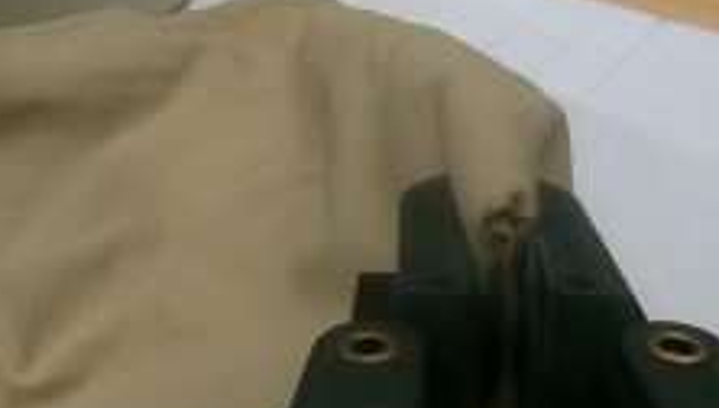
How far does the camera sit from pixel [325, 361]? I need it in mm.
About 70 millimeters
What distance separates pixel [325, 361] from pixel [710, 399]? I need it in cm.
About 3.6 centimeters
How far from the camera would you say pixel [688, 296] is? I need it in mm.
About 222 millimeters
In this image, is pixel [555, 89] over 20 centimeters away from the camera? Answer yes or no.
Yes
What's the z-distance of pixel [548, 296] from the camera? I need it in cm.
About 7.7 centimeters
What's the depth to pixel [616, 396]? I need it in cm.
About 6.7 centimeters
